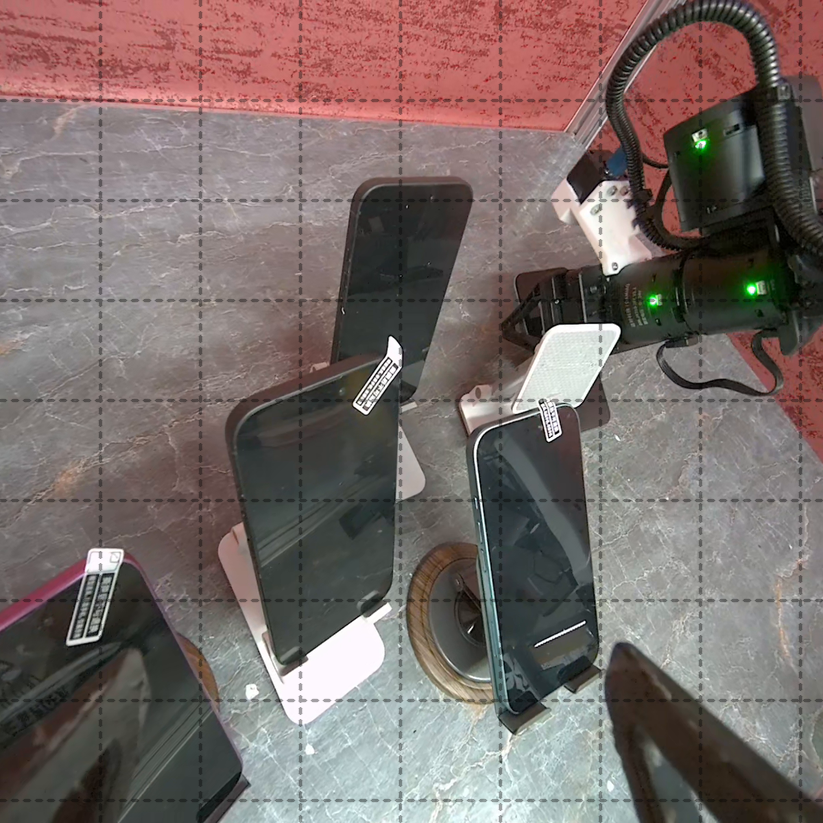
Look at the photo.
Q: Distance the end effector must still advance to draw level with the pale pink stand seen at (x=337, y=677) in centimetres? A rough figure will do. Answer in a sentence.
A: That'd be 12 cm.
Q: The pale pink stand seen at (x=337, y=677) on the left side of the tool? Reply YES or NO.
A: YES.
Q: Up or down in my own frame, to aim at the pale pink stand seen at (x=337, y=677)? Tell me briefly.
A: Down, as the camera sees it.
